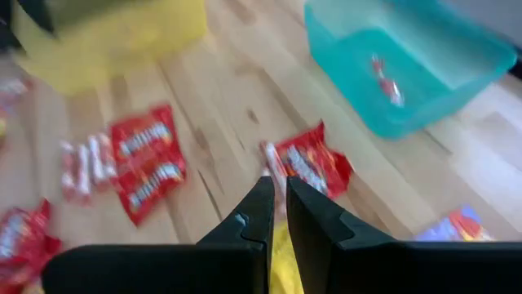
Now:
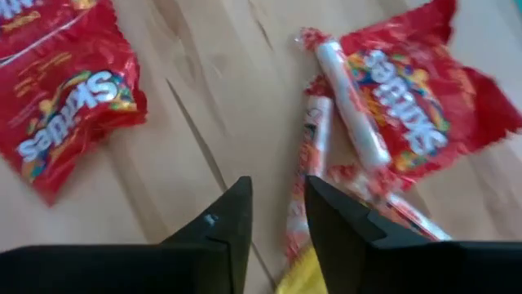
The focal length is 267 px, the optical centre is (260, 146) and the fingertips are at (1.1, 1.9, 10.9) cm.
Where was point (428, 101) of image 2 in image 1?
[316, 168]
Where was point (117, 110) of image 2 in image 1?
[174, 179]
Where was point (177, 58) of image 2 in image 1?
[202, 159]
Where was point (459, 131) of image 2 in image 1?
[332, 180]
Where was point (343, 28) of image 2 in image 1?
[277, 139]
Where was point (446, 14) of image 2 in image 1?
[322, 128]
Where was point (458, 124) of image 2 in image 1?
[329, 176]
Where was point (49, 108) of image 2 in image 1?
[146, 180]
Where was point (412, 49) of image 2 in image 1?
[308, 145]
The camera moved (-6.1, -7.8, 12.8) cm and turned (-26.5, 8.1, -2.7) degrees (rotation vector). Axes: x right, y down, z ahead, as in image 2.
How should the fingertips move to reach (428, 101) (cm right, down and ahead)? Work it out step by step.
Same point in image 1: (316, 168)
Lens distortion: small
Corrected for the turn = (316, 168) rotated by (26.5, -8.1, 2.7) degrees = (281, 42)
Parallax in x = 281 − 428 = -147 px
Pixels from centre = 281 − 260 = 21 px
Depth = (focal length × move right − pixels from centre × move ahead) / parallax = (267 × (-6.1) − 21 × 12.8) / (-147) = (-1628.7 − 268.8) / (-147) = -1897.5 / (-147) = 12.9 cm
Right of the camera = (x − centre x) × depth / focal length = (428 − 260) × 12.9 / 267 = 8.1 cm
Down from the camera = (y − centre y) × depth / focal length = (101 − 146) × 12.9 / 267 = -2.2 cm
From the fingertips = (right, down, depth) − fingertips = (8.1, -2.2, 12.9) − (1.1, 1.9, 10.9) = (7.0, -4.1, 2.0) cm
If I closed now, would that point be between the fingertips? no
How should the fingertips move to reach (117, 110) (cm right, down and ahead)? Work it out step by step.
Same point in image 1: (174, 179)
Lens distortion: small
Corrected for the turn = (174, 179) rotated by (26.5, -8.1, 2.7) degrees = (124, 44)
Parallax in y = 44 − 110 = -66 px
Pixels from centre = 44 − 146 = -102 px
Depth = (focal length × move down − pixels from centre × move ahead) / parallax = (267 × (-7.8) − (-102) × 12.8) / (-66) = (-2082.6 − (-1305.6)) / (-66) = -777 / (-66) = 11.8 cm
Right of the camera = (x − centre x) × depth / focal length = (117 − 260) × 11.8 / 267 = -6.3 cm
Down from the camera = (y − centre y) × depth / focal length = (110 − 146) × 11.8 / 267 = -1.6 cm
From the fingertips = (right, down, depth) − fingertips = (-6.3, -1.6, 11.8) − (1.1, 1.9, 10.9) = (-7.4, -3.5, 0.9) cm
If I closed now, would that point be between the fingertips? no
